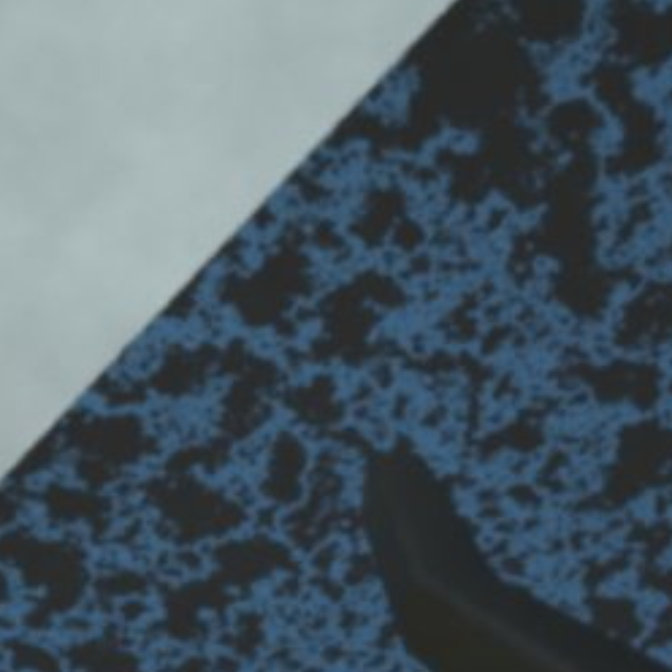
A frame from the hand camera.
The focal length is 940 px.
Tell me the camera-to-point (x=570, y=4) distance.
1.10 m.

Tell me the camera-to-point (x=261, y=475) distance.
1.32 m.

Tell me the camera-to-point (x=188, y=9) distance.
0.34 m.

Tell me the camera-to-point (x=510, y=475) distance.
1.40 m.

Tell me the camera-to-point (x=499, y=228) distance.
1.21 m.

